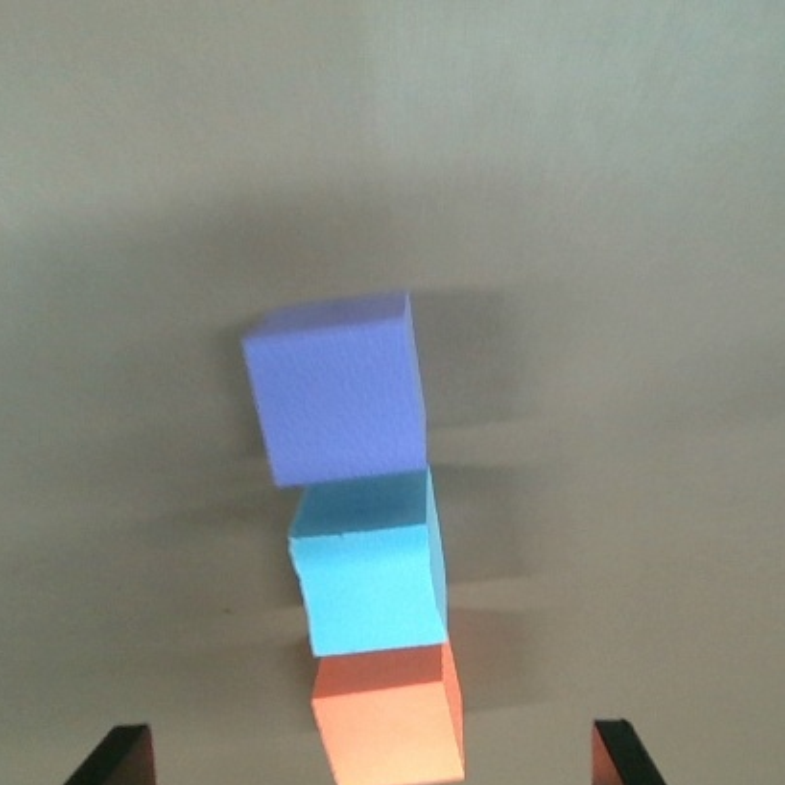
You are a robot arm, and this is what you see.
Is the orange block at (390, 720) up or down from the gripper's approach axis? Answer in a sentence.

Move the gripper down.

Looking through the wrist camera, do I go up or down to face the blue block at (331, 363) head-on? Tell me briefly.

Direction: up.

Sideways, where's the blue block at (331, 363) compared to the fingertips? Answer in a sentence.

I'd say 2.3 cm left.

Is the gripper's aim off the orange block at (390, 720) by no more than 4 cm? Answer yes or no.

no

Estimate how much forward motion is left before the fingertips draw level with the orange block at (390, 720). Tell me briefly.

Roughly 18.2 cm ahead of the tips.

